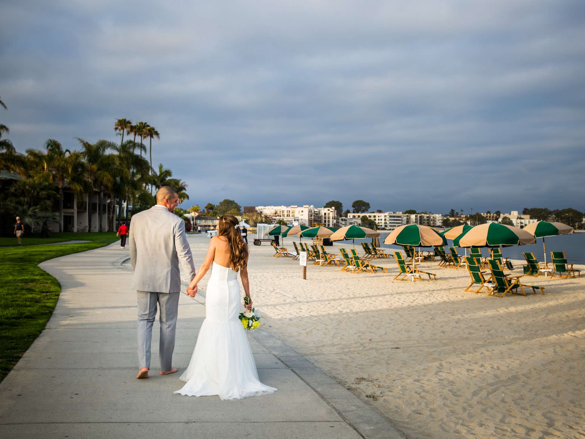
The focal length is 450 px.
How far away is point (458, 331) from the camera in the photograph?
7980 mm

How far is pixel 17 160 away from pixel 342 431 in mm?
43009

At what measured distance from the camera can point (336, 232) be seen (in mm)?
20528

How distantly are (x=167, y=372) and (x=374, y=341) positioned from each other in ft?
11.9

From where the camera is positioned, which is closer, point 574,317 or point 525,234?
point 574,317

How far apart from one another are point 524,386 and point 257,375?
122 inches

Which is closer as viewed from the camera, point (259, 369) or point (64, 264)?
point (259, 369)

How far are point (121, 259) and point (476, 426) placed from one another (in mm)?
18564

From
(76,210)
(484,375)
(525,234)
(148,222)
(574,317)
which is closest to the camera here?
(148,222)

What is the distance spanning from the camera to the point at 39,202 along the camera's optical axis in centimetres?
4568

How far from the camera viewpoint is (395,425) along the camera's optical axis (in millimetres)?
3818

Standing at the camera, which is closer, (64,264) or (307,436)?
(307,436)

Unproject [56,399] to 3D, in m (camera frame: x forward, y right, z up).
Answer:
(3.89, -2.03, -1.55)

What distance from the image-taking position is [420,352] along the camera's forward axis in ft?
21.2

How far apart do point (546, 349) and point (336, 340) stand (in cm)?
322

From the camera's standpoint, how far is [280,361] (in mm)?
5369

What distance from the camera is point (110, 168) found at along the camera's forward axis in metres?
57.9

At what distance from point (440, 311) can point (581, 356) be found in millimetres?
3793

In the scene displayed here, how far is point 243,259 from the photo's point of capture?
14.6 ft

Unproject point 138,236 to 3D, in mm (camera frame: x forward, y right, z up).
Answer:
(4376, -1499, -170)

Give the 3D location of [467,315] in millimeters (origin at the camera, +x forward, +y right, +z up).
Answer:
(9544, 3792, -2083)

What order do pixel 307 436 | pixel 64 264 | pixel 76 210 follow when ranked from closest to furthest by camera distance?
pixel 307 436
pixel 64 264
pixel 76 210

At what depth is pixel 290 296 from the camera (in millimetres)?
11842
